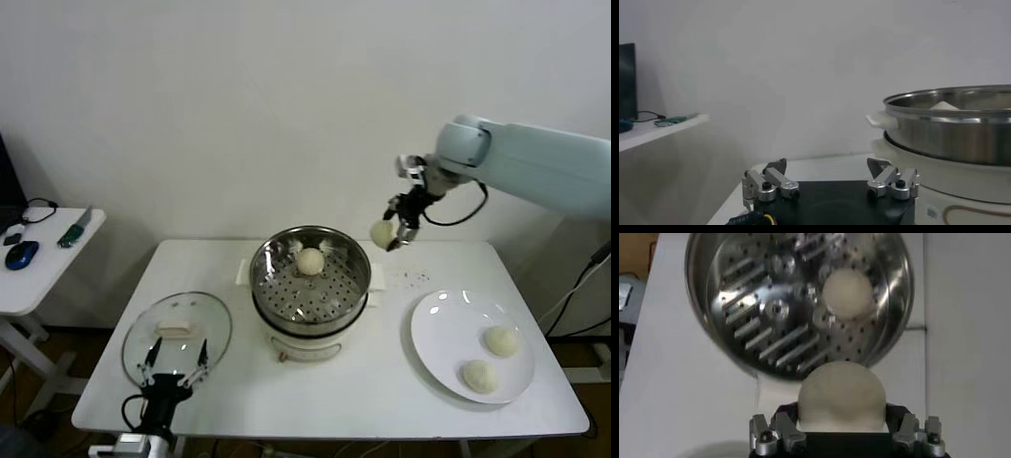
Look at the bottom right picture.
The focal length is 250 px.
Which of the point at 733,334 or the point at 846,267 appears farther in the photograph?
the point at 846,267

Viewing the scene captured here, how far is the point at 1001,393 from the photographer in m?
0.354

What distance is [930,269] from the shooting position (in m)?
0.599

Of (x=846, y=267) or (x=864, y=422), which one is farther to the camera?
(x=846, y=267)

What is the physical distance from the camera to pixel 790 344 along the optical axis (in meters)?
0.380

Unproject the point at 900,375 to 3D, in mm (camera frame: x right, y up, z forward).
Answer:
(186, -66, 538)

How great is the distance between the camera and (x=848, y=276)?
0.361 meters

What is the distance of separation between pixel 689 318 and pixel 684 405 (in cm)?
16.6

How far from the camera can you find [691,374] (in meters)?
0.487

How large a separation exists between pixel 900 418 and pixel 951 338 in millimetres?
374

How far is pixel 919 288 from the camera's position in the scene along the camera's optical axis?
60.0cm

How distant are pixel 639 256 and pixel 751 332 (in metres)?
1.244

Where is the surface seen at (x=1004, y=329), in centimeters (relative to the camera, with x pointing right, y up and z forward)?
(28.9, 2.4, 36.6)

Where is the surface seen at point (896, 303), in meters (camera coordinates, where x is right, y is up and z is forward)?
(0.122, 0.063, 0.370)

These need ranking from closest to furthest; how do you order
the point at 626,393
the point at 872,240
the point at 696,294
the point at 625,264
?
the point at 696,294, the point at 872,240, the point at 626,393, the point at 625,264

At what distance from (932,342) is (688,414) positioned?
51.5 centimetres

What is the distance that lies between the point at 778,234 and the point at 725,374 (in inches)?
10.71

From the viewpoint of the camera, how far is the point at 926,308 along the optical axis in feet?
1.925

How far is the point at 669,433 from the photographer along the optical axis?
0.461 metres

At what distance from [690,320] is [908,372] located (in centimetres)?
46.4

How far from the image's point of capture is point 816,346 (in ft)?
1.266

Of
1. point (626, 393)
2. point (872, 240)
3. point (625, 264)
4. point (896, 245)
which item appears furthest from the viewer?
point (625, 264)

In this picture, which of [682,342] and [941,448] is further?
[682,342]
